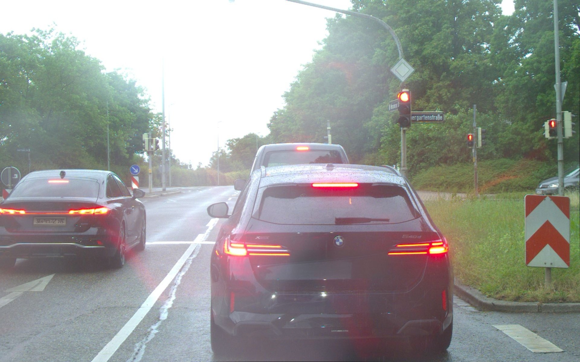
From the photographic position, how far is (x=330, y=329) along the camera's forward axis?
286 inches

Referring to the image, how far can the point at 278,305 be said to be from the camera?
287 inches

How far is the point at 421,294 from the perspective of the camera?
7.33 m

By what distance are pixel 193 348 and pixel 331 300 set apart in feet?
3.40

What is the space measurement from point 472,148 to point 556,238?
4276cm

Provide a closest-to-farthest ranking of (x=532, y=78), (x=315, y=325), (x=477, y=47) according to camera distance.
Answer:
(x=315, y=325)
(x=532, y=78)
(x=477, y=47)

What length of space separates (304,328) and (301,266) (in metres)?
0.44

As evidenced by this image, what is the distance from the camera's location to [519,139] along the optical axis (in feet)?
172

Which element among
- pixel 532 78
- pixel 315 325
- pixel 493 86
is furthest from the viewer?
pixel 493 86

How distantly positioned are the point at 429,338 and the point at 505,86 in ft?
179

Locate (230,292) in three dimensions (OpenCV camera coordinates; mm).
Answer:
(-404, 809, 7295)

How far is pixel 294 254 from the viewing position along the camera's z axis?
7260mm

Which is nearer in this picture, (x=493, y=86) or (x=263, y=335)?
(x=263, y=335)

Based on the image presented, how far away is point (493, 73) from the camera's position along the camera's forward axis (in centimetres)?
6172

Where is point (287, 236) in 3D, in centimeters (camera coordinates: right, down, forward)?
(-1, 42, 733)

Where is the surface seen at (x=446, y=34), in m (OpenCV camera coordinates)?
(9.39, -8.39, 61.22)

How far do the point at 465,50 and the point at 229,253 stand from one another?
58795 millimetres

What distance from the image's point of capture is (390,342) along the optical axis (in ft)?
23.8

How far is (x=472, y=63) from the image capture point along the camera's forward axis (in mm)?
59872

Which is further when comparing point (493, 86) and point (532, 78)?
point (493, 86)

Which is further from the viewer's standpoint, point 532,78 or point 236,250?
point 532,78

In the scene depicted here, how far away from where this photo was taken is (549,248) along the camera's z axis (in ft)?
35.2

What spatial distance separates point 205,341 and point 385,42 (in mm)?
62147
